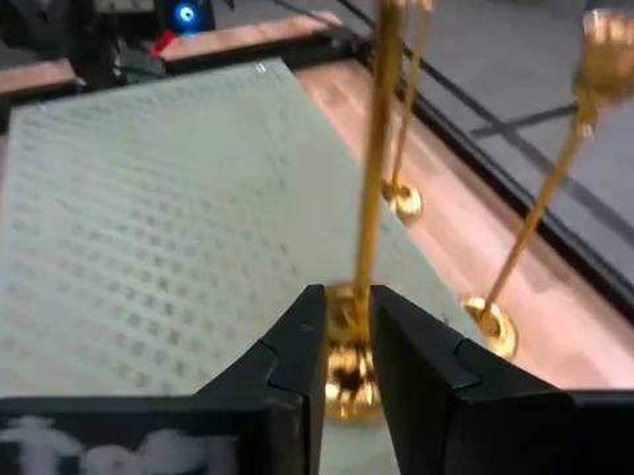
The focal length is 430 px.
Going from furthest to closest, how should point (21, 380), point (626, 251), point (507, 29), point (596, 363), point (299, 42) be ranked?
point (507, 29)
point (626, 251)
point (299, 42)
point (596, 363)
point (21, 380)

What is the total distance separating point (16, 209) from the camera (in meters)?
0.251

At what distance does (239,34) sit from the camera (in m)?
0.702

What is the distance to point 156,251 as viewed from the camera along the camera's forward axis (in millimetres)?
230

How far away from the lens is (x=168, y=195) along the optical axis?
26.0 cm

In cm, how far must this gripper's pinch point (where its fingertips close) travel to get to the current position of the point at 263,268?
11.9

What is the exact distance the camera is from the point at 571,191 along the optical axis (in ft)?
5.594

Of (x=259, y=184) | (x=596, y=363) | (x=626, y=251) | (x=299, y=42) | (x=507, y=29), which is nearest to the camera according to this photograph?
(x=259, y=184)

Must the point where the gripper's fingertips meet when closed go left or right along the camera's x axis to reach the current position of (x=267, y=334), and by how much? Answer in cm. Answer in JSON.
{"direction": "left", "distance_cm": 1.9}

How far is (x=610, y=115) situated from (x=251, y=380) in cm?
252.1

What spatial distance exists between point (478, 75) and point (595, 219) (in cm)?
109.2

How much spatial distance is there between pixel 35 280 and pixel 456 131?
448mm

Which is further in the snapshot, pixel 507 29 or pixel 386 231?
pixel 507 29

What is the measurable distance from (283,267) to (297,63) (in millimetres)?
490

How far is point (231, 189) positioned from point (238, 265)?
6.0cm

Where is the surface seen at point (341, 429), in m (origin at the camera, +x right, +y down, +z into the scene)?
(0.010, 0.076, 0.169)

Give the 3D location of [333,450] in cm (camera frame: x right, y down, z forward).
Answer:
(0.6, 8.2, 16.5)

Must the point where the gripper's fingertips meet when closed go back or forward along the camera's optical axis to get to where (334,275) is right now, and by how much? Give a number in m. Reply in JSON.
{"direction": "forward", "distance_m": 0.110}

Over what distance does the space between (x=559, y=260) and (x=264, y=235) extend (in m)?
0.298

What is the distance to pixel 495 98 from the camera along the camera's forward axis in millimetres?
2162

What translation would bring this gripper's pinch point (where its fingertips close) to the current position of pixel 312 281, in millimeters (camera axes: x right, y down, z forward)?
(-12, 4, 108)

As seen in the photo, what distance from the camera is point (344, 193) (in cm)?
26.0

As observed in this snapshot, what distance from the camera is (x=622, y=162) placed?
1.820 metres

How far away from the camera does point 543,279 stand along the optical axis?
381mm

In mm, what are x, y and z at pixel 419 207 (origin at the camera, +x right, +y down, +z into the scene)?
(103, -30, 432)

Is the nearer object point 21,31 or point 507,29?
point 21,31

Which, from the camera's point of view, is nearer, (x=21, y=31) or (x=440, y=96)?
(x=21, y=31)
